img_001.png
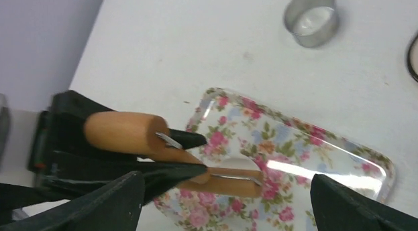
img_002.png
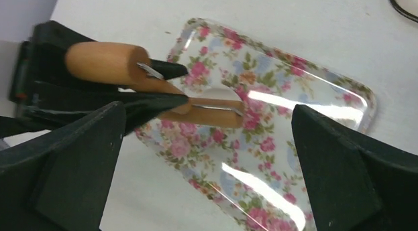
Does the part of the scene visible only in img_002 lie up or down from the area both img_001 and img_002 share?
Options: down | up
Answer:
down
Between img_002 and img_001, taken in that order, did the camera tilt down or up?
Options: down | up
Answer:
up
